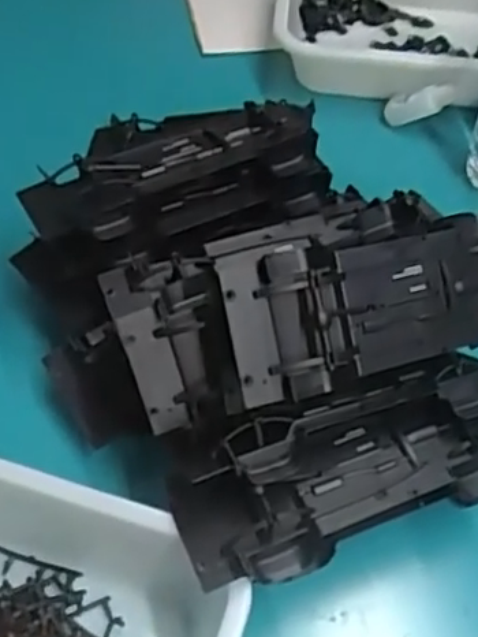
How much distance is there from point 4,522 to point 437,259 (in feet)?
0.95

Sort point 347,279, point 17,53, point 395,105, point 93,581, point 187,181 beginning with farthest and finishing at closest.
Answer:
point 17,53 → point 395,105 → point 187,181 → point 93,581 → point 347,279

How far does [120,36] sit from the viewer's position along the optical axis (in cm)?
98.9

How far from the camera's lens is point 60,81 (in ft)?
3.53

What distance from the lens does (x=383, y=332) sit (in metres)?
0.45

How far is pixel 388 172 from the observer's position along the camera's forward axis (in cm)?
72.6

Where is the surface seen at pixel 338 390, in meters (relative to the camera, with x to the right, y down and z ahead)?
(0.057, 0.041, 0.466)

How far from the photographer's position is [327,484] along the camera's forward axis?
0.45 m

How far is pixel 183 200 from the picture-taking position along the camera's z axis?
548 millimetres

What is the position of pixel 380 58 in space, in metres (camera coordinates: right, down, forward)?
(0.125, -0.230, 0.708)

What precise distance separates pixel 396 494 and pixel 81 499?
172mm

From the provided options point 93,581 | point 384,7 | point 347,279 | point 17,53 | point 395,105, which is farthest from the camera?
point 17,53

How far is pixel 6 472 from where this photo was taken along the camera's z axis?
1.495ft

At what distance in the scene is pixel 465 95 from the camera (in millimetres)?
706

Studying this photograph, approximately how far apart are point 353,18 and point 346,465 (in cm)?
52.6

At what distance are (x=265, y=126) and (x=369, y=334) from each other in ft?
0.62

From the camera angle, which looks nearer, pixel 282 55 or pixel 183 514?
pixel 183 514

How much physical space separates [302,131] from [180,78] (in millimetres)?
515

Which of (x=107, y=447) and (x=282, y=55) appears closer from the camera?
(x=107, y=447)

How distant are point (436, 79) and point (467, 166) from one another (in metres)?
0.08

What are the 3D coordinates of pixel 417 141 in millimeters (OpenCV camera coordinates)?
(159, -158, 718)

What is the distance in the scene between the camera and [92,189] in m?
0.51

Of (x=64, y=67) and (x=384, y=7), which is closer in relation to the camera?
(x=384, y=7)
